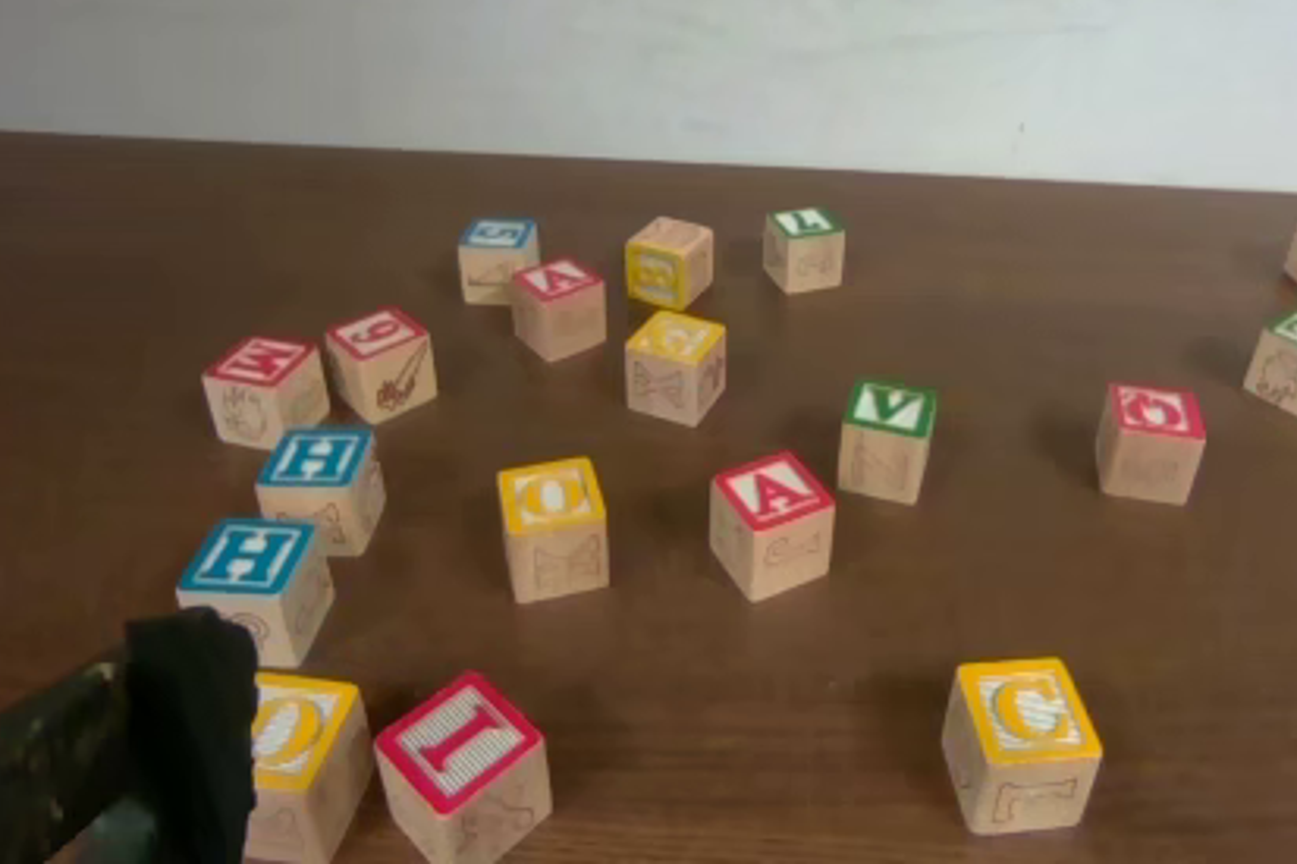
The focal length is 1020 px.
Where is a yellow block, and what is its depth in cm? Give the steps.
Pixel: (1022, 702)
Edge pixels: (971, 716), (1080, 707)
Span in pixels = √((1080 - 971)² + (716 - 707)²) = 109 px
Actual span ≈ 2.9 cm
Depth = focal length × actual span / span in pixels = 1020 × 2.9 / 109 = 27.1 cm
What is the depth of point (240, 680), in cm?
9.0
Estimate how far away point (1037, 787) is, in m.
0.253
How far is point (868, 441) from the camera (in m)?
0.358
